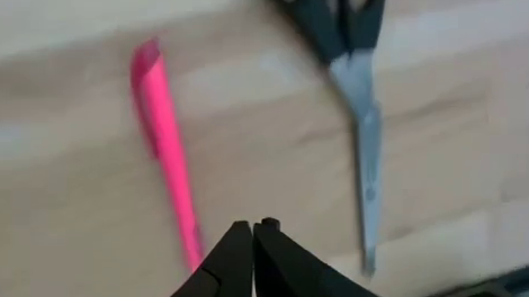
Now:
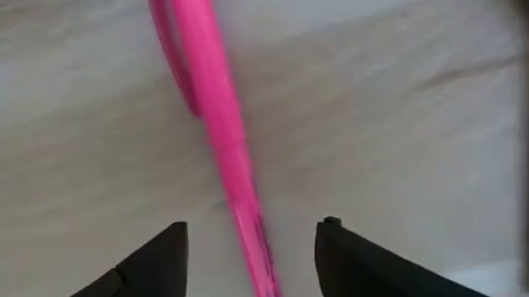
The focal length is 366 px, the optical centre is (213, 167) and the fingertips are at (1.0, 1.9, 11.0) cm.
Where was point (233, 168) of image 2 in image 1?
[180, 193]
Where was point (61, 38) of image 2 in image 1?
[62, 107]
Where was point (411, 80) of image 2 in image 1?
[285, 139]
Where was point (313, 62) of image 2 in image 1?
[228, 127]
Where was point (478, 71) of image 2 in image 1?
[323, 136]
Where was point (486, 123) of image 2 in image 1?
[329, 167]
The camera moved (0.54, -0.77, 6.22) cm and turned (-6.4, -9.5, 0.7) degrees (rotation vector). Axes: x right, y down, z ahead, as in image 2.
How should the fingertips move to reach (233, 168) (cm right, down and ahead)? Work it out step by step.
Same point in image 1: (180, 193)
Lens distortion: small
With the camera's turn undone = (180, 193) rotated by (6.4, 9.5, -0.7) degrees = (241, 152)
Parallax in y = 152 - 168 = -16 px
Pixels from centre = 152 - 167 = -15 px
Depth = (focal length × move down - pixels from centre × move ahead) / parallax = (366 × (-0.77) - (-15) × 6.22) / (-16) = (-281.82 - (-93.3)) / (-16) = -188.52 / (-16) = 11.8 cm
Right of the camera = (x - centre x) × depth / focal length = (233 - 213) × 11.8 / 366 = 0.6 cm
Down from the camera = (y - centre y) × depth / focal length = (168 - 167) × 11.8 / 366 = 0.0 cm
From the fingertips = (right, down, depth) - fingertips = (0.6, 0.0, 11.8) - (1.0, 1.9, 11.0) = (-0.4, -1.9, 0.8) cm
Is that point where the fingertips would close? maybe
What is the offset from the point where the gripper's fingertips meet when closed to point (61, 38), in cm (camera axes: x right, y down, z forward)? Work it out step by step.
Same point in image 1: (62, 107)
Lens distortion: small
With the camera's turn undone = (62, 107) rotated by (6.4, 9.5, -0.7) degrees = (125, 70)
Parallax in x = 125 - 61 = 64 px
Pixels from centre = 125 - 213 = -88 px
Depth = (focal length × move right - pixels from centre × move ahead) / parallax = (366 × 0.54 - (-88) × 6.22) / 64 = (197.64 - (-547.36)) / 64 = 745 / 64 = 11.6 cm
Right of the camera = (x - centre x) × depth / focal length = (61 - 213) × 11.6 / 366 = -4.8 cm
Down from the camera = (y - centre y) × depth / focal length = (38 - 167) × 11.6 / 366 = -4.1 cm
From the fingertips = (right, down, depth) - fingertips = (-4.8, -4.1, 11.6) - (1.0, 1.9, 11.0) = (-5.8, -6.0, 0.6) cm
Is that point where the fingertips would close? no
